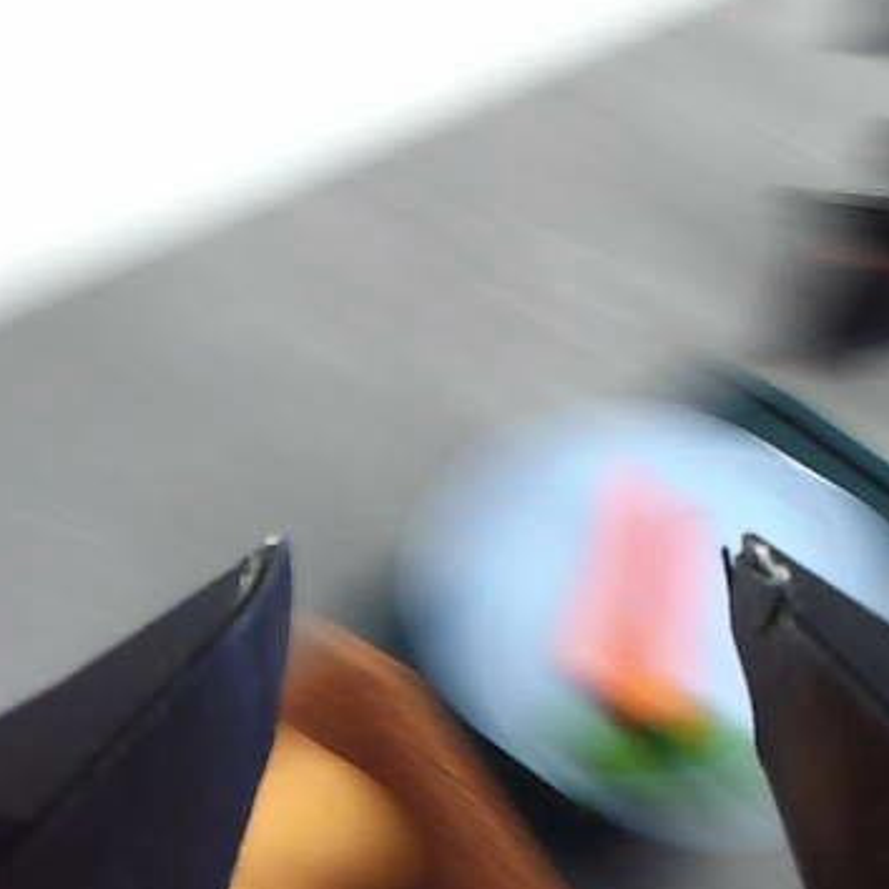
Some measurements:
Input: How far are the fingers' ends from the carrot at (634, 596)? Reply in plain English.
Output: The carrot at (634, 596) lies roughly 38.9 centimeters from the fingertips.
